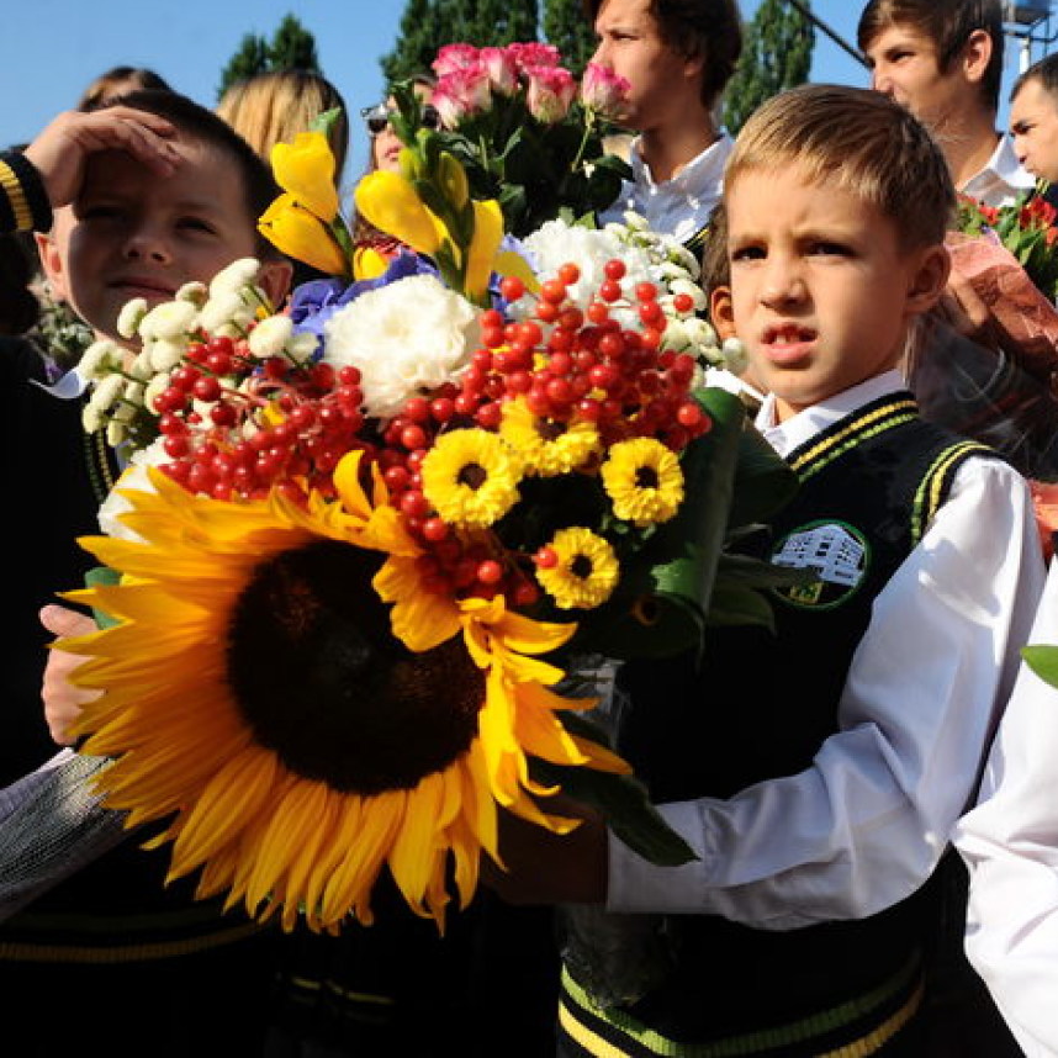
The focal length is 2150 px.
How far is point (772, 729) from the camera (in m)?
1.210
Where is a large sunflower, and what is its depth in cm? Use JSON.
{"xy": [311, 701], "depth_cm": 98.9}
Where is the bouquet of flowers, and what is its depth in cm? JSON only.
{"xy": [402, 539], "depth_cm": 91.9}
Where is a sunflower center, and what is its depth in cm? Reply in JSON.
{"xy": [347, 675], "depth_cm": 98.4}
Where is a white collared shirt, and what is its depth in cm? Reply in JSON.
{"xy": [882, 723], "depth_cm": 118.1}
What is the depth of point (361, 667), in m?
0.983
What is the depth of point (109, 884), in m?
1.352
